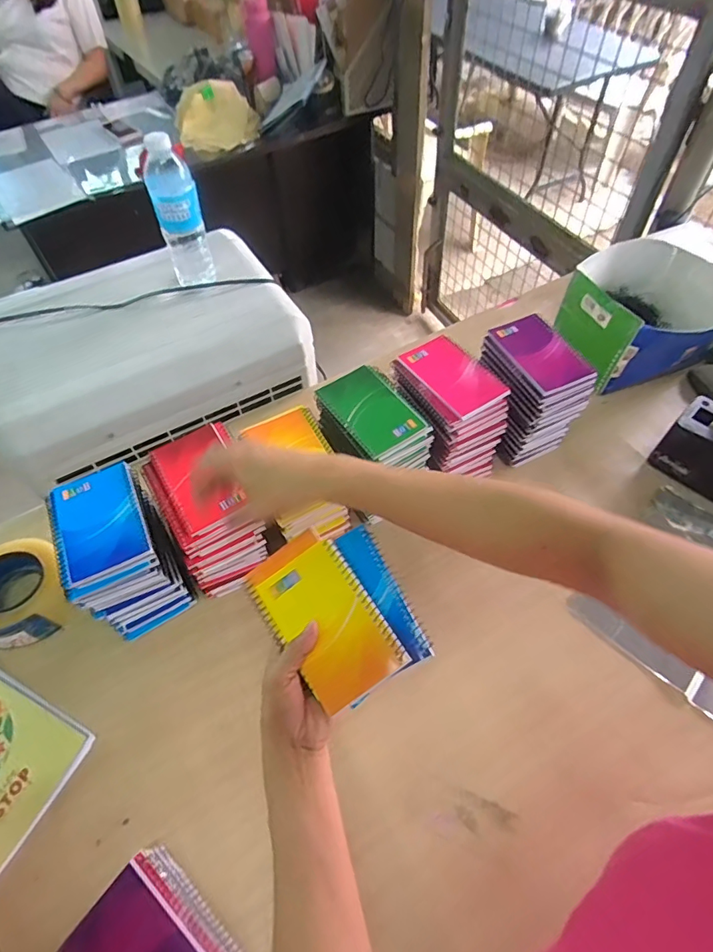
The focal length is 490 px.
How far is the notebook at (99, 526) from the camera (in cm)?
52.3
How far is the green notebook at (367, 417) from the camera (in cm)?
59.8
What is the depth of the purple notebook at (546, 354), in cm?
63.4
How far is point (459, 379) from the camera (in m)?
0.619
